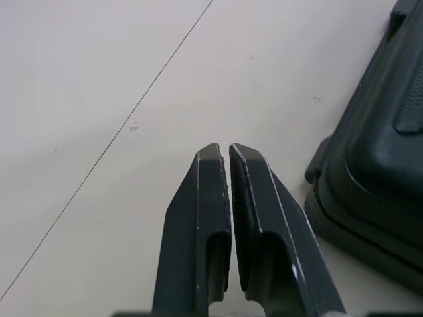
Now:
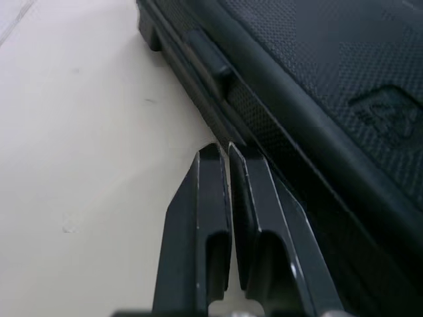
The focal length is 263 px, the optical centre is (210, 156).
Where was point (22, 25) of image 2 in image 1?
[200, 15]
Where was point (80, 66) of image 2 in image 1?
[250, 60]
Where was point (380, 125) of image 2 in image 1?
out of view
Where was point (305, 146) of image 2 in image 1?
moved
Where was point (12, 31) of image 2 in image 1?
[192, 20]
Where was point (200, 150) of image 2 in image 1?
on the gripper
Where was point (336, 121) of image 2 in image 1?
out of view
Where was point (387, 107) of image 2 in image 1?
out of view
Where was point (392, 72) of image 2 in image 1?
out of view
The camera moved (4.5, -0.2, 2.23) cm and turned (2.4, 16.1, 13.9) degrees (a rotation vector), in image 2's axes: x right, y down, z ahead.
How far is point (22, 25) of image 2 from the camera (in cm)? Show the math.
In image 1: (200, 15)
Lens distortion: small
Corrected for the turn = (200, 15) rotated by (-2.4, -16.1, -13.9) degrees = (90, 36)
Shift in x = 90 - 22 = 68 px
Pixels from centre = 90 - 210 = -120 px
Depth = (focal length * move right - pixels from centre * move ahead) / shift = (263 * 4.5 - (-120) * 2.23) / 68 = (1183.5 - (-267.6)) / 68 = 1451.1 / 68 = 21.3 cm
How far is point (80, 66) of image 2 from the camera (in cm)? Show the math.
In image 1: (250, 60)
Lens distortion: small
Corrected for the turn = (250, 60) rotated by (-2.4, -16.1, -13.9) degrees = (153, 74)
Shift in x = 153 - 80 = 73 px
Pixels from centre = 153 - 210 = -57 px
Depth = (focal length * move right - pixels from centre * move ahead) / shift = (263 * 4.5 - (-57) * 2.23) / 73 = (1183.5 - (-127.11)) / 73 = 1310.61 / 73 = 18.0 cm
